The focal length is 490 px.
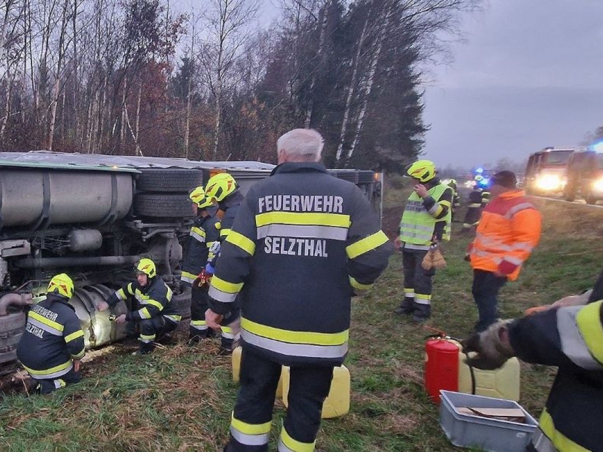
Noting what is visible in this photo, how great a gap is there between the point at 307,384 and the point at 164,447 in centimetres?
95

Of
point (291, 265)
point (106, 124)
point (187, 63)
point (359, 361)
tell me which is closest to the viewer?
point (291, 265)

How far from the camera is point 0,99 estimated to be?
1095cm

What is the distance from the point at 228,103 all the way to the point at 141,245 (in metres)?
10.8

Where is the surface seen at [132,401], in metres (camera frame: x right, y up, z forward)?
(-1.06, -1.10, 3.04)

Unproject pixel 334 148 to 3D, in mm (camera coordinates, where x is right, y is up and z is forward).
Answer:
(1174, 2785, 17535)

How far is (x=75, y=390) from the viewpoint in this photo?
343cm

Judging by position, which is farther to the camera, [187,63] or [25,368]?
[187,63]

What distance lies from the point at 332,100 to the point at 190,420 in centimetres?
1510

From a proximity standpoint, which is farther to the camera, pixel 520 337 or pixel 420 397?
pixel 420 397

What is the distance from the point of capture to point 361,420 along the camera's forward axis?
9.85 feet

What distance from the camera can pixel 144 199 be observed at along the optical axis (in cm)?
496

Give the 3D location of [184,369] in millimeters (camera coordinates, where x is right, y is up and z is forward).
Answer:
(-881, -1078, 3665)

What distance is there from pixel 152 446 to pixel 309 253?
139 cm

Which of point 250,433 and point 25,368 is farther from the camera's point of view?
point 25,368

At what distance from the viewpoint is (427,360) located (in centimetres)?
326

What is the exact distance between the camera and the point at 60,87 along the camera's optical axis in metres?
11.4

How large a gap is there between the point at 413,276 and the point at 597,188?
961 cm

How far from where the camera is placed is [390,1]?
1634 cm

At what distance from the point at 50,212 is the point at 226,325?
5.83 ft

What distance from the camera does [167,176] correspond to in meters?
5.00

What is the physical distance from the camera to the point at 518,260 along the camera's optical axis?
384 centimetres

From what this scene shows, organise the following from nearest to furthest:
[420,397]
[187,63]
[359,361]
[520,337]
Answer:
[520,337] < [420,397] < [359,361] < [187,63]
